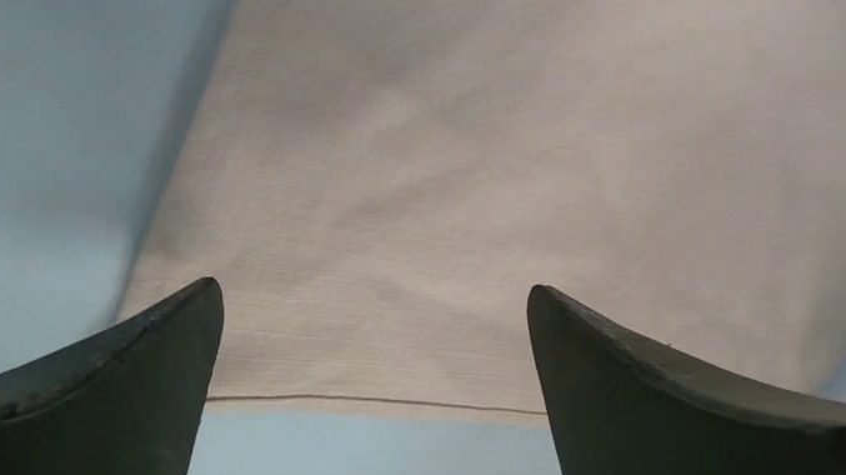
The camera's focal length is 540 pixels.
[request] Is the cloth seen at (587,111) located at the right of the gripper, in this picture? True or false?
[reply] True
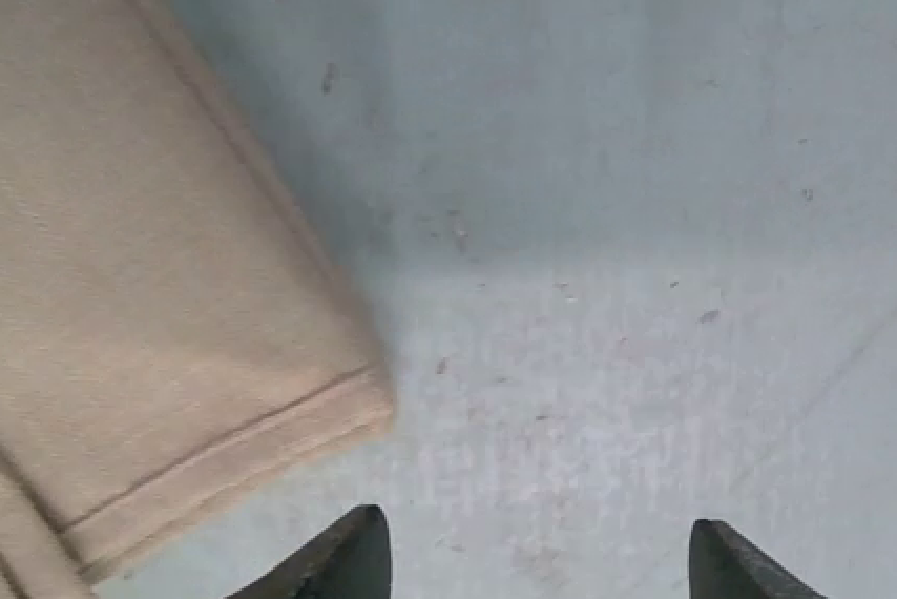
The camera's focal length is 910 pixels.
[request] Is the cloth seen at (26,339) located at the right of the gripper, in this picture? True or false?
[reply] False
